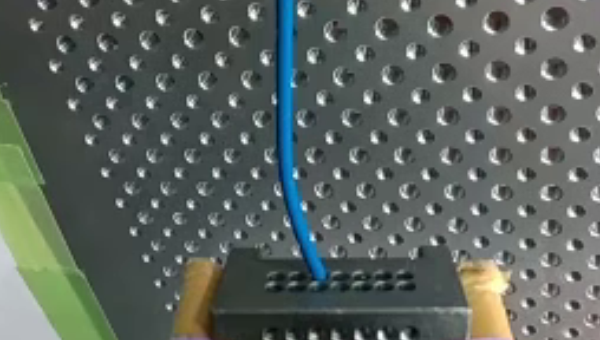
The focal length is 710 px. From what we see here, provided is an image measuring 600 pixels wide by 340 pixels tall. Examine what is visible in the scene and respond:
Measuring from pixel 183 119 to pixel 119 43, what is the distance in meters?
0.044

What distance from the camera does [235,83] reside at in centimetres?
30.0

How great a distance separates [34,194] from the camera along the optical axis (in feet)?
1.246

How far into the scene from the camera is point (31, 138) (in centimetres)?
35.3

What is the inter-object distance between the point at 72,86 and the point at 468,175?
0.590 ft

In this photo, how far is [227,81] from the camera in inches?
11.81

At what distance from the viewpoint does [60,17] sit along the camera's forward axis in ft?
0.991

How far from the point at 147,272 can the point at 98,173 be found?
71 mm

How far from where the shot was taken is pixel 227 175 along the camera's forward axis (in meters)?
0.335

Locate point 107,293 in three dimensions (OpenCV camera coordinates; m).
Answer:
(-0.112, 0.072, 0.420)

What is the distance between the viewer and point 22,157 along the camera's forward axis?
14.29 inches

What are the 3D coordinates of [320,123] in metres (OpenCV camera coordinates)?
(0.009, -0.020, 0.302)

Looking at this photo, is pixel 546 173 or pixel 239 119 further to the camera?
pixel 239 119

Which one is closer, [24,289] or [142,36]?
[142,36]

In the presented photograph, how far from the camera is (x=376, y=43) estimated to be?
10.65 inches

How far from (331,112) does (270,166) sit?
0.044 meters

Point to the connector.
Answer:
(338, 322)

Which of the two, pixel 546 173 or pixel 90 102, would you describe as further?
pixel 90 102
